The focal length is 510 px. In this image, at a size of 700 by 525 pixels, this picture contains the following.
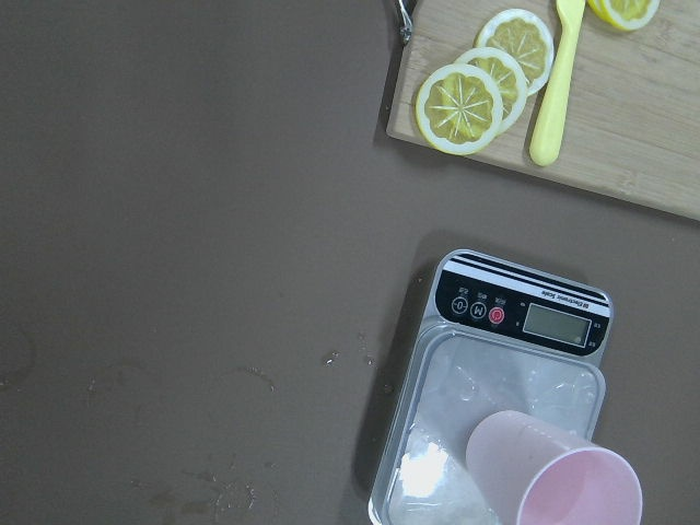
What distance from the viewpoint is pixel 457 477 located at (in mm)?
341

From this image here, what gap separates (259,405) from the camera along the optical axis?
34.6 centimetres

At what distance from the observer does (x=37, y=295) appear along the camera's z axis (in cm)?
30.8

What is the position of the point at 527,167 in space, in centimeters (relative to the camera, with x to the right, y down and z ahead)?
(12.4, -6.8, 35.6)

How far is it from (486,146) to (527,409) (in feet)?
0.599

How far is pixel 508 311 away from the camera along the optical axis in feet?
1.173

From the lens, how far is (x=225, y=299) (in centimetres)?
33.4

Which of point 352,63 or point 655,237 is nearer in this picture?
point 352,63

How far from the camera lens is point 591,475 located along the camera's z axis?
299 mm

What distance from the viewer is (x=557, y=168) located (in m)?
0.360

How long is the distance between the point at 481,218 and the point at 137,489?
29.9 centimetres

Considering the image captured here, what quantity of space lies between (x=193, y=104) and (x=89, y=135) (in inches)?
2.52

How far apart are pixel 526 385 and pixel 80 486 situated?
30.1 centimetres

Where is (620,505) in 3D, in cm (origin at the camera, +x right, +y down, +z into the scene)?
(15.0, 13.4, 28.1)

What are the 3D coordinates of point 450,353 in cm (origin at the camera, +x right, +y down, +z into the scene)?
(6.5, 5.8, 33.3)

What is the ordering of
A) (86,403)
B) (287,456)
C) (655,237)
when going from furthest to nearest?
(655,237), (287,456), (86,403)

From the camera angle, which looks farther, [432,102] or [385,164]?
[385,164]

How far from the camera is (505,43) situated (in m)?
0.336

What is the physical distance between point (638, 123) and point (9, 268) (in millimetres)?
434

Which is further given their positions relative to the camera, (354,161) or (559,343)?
(559,343)

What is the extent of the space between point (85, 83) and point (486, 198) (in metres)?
0.271

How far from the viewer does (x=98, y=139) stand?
12.10 inches

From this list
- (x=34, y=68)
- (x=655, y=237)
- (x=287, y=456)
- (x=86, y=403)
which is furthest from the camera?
(x=655, y=237)
